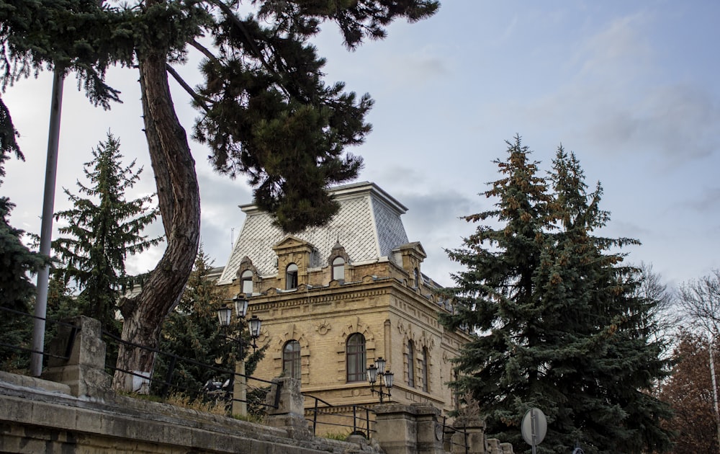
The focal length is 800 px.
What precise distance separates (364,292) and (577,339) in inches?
538

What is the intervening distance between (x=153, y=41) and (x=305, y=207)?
189 inches

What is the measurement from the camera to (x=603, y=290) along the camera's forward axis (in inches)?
1072

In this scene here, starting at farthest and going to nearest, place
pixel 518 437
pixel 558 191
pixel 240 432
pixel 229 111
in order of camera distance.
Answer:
pixel 558 191, pixel 518 437, pixel 229 111, pixel 240 432

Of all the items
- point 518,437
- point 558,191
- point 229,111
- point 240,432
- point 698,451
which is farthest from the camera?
point 698,451

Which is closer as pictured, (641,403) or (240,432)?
(240,432)

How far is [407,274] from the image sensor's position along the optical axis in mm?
38812

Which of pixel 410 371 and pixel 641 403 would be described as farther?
pixel 410 371

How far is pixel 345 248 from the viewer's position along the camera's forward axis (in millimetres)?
39188

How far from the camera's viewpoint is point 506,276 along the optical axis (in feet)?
90.0

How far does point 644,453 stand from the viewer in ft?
110

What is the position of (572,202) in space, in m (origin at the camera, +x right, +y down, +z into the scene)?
(7.84, -0.89, 29.64)

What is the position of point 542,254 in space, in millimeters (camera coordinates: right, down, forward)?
(5790, 879, 25438)

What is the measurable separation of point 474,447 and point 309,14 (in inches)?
423

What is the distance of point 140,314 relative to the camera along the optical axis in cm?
1397

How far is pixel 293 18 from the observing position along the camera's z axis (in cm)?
1697

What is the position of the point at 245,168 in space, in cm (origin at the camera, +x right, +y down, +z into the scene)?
(-252, -129, 1759)

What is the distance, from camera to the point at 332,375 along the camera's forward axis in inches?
1439

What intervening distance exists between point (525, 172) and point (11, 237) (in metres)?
20.3

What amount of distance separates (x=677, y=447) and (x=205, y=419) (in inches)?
1272

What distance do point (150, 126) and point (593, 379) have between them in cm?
1680

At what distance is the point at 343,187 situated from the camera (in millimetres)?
41719

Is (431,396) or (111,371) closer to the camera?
(111,371)
